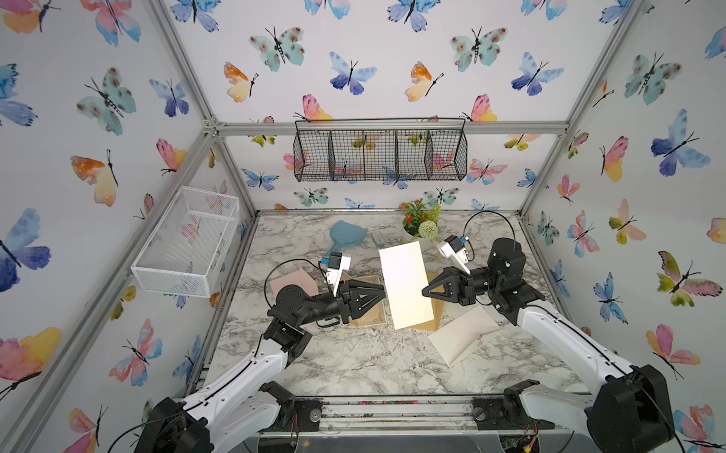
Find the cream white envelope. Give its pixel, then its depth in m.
(450, 341), 0.882 m
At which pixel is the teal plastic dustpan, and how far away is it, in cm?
(343, 233), 116.6 cm
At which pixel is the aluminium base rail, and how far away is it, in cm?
(351, 416), 76.5 cm
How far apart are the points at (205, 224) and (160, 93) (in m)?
0.380
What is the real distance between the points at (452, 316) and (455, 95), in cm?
71.0
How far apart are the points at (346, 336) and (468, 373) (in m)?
0.376
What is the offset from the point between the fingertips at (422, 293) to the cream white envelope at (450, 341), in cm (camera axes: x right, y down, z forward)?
12.8, 19.3, 23.8
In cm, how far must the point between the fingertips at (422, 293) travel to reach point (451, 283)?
6.8
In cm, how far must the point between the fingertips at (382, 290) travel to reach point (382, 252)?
8.7
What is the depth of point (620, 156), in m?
0.773
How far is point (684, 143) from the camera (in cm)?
60.9
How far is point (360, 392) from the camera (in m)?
0.798
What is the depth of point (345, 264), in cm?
60.7
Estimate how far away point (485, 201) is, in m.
1.239
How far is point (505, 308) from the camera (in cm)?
59.3
